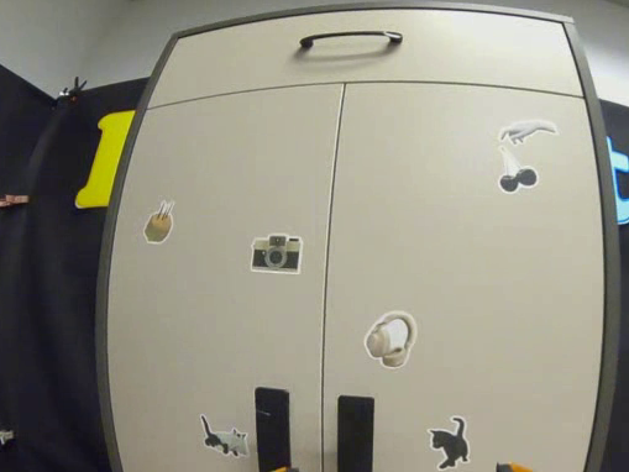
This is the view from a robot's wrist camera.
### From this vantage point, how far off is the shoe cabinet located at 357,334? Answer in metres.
It's 0.316 metres away.

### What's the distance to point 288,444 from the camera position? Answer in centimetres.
I'd estimate 30.4 centimetres.

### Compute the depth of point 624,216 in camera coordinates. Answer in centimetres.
About 61.9 centimetres from the camera.

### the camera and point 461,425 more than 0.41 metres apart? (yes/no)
No

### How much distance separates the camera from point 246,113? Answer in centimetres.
41.3 centimetres from the camera.

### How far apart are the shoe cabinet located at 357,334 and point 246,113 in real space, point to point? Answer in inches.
12.2 inches or so.

